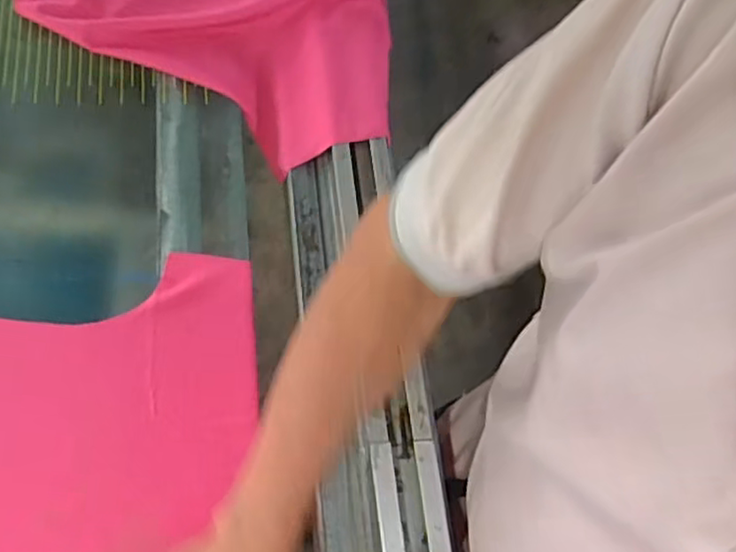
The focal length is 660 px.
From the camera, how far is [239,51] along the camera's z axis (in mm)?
615

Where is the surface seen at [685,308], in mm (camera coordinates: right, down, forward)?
(97, 11, 236)

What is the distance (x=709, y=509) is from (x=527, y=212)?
13.7 cm

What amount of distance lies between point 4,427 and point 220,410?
0.533ft

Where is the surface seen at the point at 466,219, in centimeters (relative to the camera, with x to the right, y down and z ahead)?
(4.3, -2.8, 33.6)

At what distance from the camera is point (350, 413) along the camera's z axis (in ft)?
1.351

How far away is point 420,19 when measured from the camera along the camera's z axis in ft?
5.387

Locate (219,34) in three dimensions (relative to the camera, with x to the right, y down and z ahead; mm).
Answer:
(-148, -233, 619)

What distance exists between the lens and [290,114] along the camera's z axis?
23.81 inches

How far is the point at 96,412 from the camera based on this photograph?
47.2 centimetres

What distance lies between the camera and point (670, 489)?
25.0 centimetres

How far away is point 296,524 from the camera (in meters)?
0.429

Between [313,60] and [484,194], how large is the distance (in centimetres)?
35.7

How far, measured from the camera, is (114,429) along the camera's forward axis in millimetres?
470

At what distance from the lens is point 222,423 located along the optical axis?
1.621 ft

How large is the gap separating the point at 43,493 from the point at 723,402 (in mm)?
413
